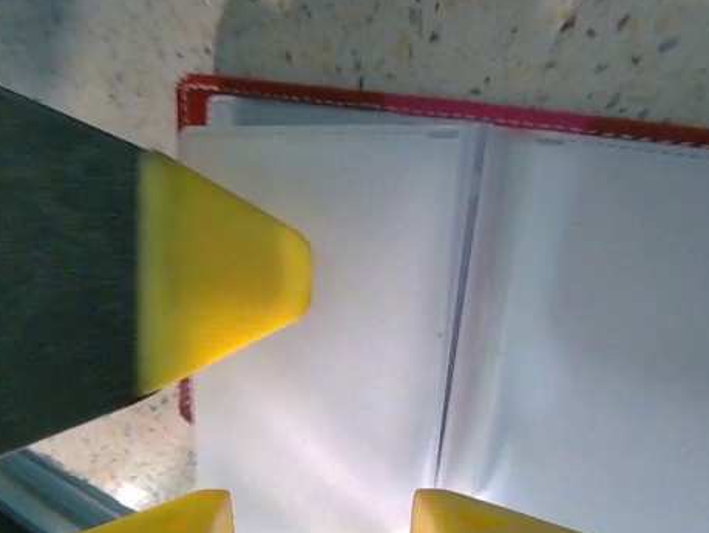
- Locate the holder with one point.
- (326,383)
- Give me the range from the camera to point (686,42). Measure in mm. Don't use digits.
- One hundred seven millimetres.
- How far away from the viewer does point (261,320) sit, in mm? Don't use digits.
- Ninety-nine millimetres.
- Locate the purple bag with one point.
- No purple bag visible.
